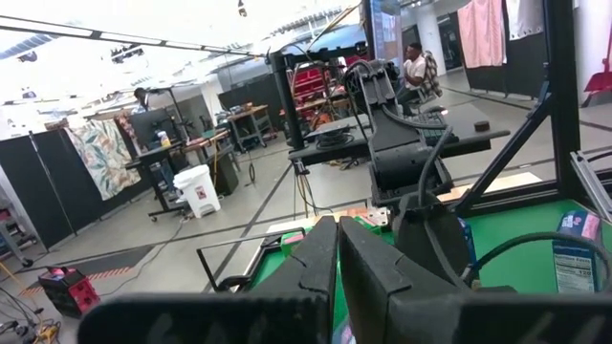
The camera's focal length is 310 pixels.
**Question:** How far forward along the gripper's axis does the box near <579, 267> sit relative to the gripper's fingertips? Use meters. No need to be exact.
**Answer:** Something like 0.22 m.

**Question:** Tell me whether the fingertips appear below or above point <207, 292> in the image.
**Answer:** In the image, the fingertips are above point <207, 292>.

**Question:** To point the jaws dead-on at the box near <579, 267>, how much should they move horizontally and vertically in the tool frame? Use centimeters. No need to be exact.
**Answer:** It's 32 cm to the right and 18 cm down in the gripper's frame.

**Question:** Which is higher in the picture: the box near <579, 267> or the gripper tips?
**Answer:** The gripper tips are higher in the picture.

